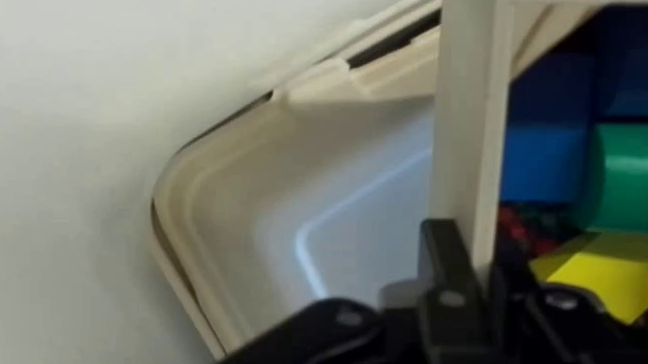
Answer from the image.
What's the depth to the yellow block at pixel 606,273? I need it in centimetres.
Around 20.4cm.
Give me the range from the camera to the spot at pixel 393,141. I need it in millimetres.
Around 323mm.
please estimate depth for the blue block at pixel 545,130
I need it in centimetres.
Around 18.9cm.
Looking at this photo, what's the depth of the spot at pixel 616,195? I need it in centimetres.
Around 18.3cm.
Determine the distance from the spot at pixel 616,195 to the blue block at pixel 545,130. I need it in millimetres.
Around 24mm.
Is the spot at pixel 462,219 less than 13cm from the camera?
No.
